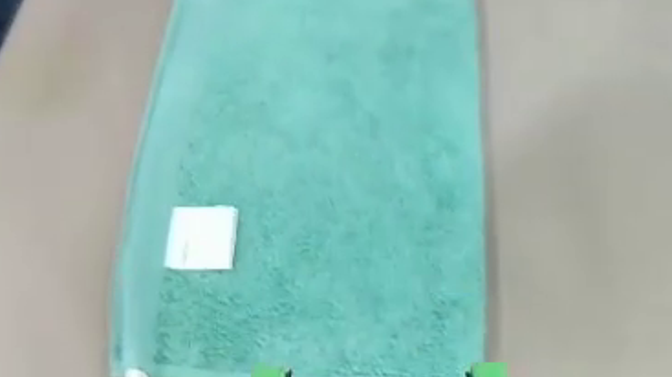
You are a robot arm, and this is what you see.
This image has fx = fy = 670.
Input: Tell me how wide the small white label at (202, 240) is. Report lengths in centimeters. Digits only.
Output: 3.2
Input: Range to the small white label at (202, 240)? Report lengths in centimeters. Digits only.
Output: 30.1
